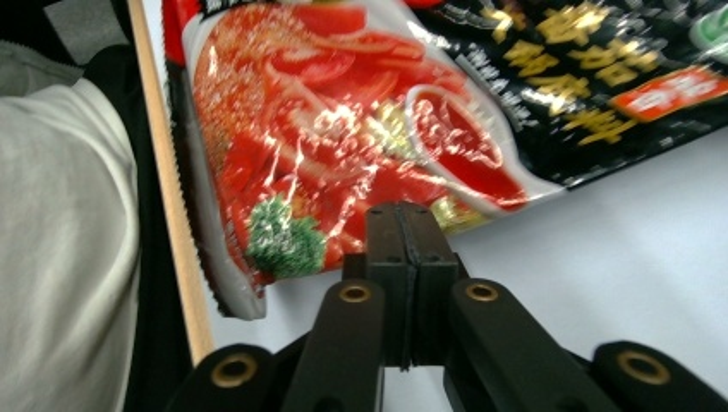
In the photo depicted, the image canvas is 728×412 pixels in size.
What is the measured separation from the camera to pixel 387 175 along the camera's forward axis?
0.135 meters

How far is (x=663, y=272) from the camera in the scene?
135 millimetres

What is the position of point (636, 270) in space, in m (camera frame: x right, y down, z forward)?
(0.101, 0.024, 0.137)

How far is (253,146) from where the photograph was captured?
14.7 centimetres

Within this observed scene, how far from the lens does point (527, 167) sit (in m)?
0.143

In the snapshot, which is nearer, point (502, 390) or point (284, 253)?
point (502, 390)

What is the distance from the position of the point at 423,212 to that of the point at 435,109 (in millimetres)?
66

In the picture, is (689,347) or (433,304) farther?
(689,347)

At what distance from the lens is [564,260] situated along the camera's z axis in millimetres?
142

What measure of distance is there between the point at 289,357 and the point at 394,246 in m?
0.033

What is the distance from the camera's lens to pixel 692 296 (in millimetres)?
131

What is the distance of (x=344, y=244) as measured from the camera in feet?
0.400

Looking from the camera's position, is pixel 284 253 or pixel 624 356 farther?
pixel 284 253

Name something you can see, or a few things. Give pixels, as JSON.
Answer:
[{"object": "sleeve", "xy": [59, 232]}]

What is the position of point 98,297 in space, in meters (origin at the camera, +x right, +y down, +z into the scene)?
(-0.140, 0.049, 0.196)

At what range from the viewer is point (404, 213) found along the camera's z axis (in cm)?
9.8

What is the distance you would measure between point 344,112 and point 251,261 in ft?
0.226

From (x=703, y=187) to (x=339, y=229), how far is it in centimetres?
14.5
